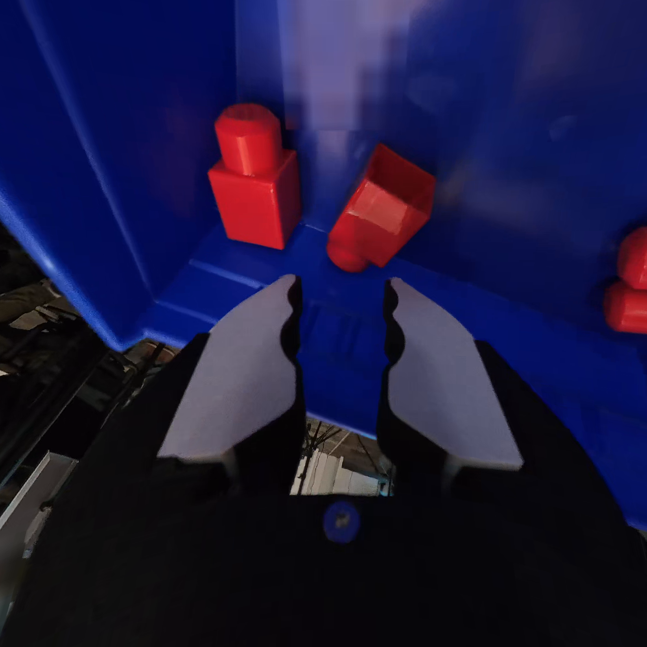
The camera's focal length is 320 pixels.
(1) Report the depth value at the surface at (503, 21).
Solution: It's about 9.1 centimeters away.
(2) Does the surface at (173, 154) sit beyond the 20 centimeters mark from the camera?
Solution: no
(3) i need the depth for the surface at (207, 403)
Solution: The camera is 7.6 centimeters from the surface at (207, 403).
(4) What's the distance from my viewpoint to the surface at (15, 198)?
Solution: Roughly 8.0 centimeters from the viewpoint.
(5) Judging from the image, how far is the surface at (173, 154) from the surface at (503, 21)?
Solution: Roughly 12.2 centimeters in a straight line.
(6) The surface at (587, 631) is how far from the surface at (207, 403)?
Solution: It comes to 7.2 centimeters.
(7) How distant is the surface at (54, 139) from the surface at (472, 49)?
Solution: Estimated: 12.9 centimeters.
(8) What's the depth of the surface at (54, 139) in this frame?
Solution: Estimated at 8.2 centimeters.
